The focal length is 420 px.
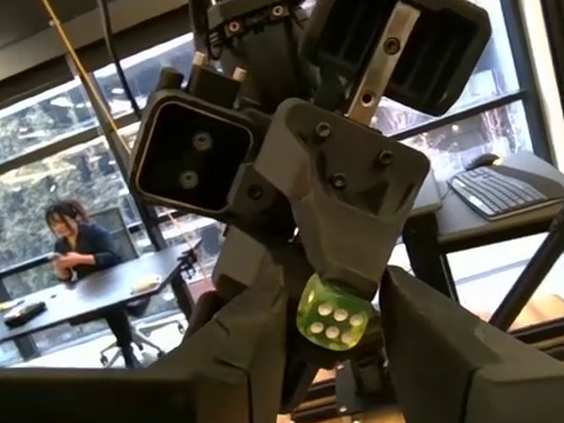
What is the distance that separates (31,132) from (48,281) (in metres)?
1.163

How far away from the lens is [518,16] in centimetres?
272.5

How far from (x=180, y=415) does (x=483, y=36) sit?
184 mm

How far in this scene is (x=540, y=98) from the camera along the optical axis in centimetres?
281.3

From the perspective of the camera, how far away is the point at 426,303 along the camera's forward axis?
0.267 feet

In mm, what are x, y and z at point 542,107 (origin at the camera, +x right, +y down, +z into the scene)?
(1786, -712, 2823)

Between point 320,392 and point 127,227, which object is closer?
point 320,392

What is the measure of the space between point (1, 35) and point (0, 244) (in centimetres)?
157.1

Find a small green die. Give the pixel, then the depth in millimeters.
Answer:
(337, 314), 116 millimeters

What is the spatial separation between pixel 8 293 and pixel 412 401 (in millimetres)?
3981

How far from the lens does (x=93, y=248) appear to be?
2.871m

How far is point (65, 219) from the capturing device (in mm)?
2836

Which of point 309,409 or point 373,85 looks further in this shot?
point 309,409

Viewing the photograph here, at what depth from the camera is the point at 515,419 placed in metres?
0.049

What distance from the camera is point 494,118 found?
2.856 meters

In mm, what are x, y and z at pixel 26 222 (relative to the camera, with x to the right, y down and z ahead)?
(-1980, 85, 3242)

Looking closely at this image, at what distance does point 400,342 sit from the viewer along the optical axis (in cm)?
8.6

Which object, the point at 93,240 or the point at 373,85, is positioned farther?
the point at 93,240
